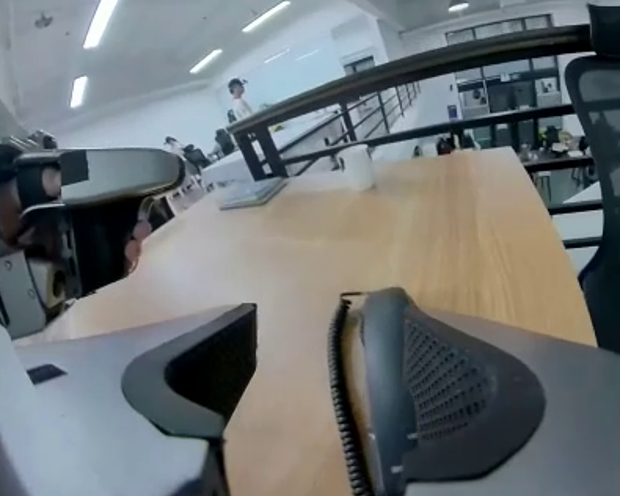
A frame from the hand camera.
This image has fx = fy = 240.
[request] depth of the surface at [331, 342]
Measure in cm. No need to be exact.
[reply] around 26 centimeters
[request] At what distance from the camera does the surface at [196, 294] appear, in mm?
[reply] around 448 millimeters
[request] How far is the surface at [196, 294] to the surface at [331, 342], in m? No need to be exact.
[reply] around 0.30 meters
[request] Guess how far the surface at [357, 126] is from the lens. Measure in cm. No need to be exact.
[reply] around 203 centimeters
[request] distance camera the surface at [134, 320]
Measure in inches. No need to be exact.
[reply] around 17 inches
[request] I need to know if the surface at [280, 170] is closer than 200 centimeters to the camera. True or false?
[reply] true
